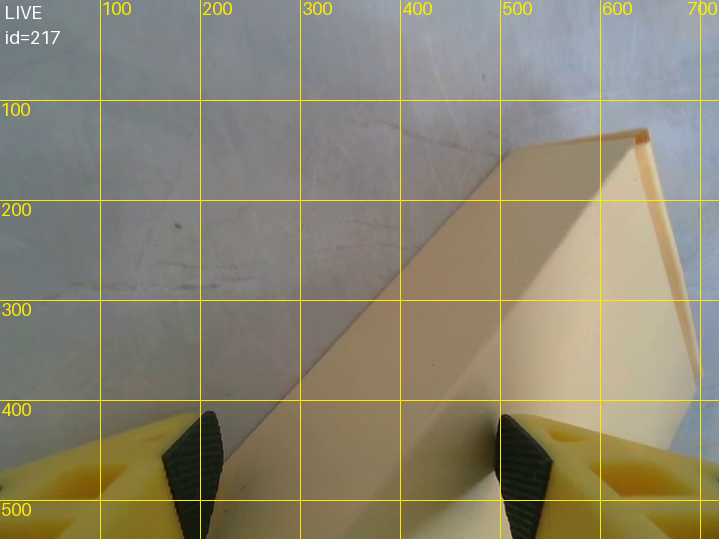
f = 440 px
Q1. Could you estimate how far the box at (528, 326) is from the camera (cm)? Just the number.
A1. 9.9

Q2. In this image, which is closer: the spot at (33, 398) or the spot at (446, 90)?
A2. spot at (33, 398)

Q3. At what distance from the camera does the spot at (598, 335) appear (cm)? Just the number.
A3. 11.9

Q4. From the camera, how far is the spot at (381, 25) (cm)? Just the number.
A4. 11.2

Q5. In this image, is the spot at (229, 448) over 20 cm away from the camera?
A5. no

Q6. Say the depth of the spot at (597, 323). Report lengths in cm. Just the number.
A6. 11.7

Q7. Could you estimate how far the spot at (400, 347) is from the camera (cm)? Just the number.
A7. 10.2

